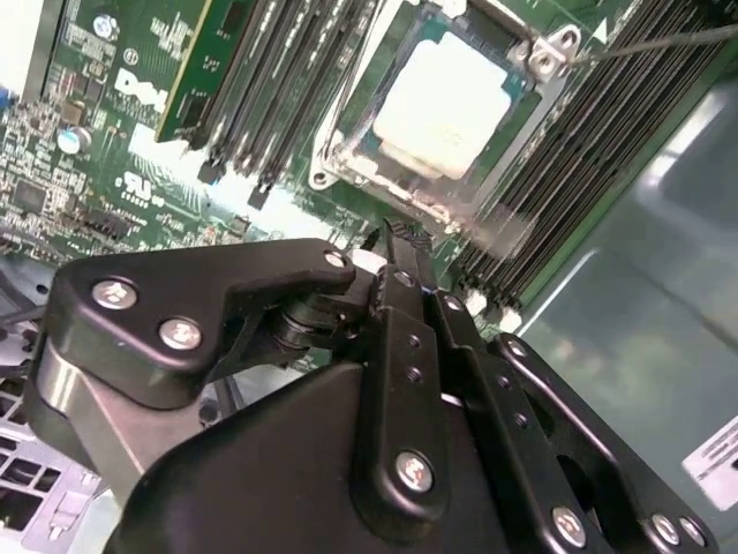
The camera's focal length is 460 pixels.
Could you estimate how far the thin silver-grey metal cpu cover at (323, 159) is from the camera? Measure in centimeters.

18.5 cm

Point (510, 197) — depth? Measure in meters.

0.198 m

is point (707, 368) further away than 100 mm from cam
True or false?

true

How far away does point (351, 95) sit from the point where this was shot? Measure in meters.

0.175 m

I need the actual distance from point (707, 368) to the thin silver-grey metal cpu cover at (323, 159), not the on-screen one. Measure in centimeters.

15.0 cm

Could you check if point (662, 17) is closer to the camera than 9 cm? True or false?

false

